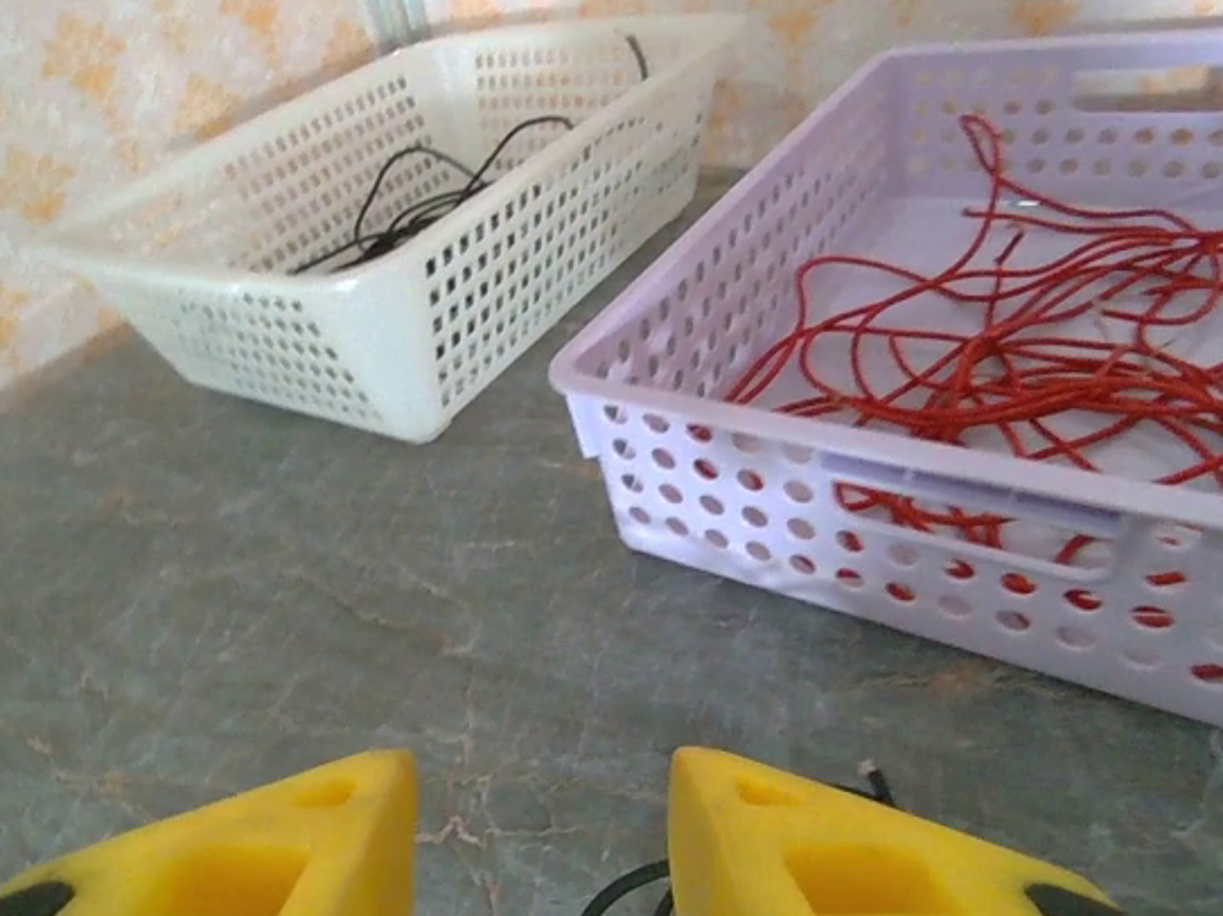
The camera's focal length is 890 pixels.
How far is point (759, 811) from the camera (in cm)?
7.4
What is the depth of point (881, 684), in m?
0.259
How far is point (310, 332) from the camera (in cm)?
36.0
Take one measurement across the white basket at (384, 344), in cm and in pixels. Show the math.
True size ≈ 33.7 cm
Edges: (174, 367), (713, 82)
Apparent size = √((713 − 174)² + (367 − 82)²) = 610 px
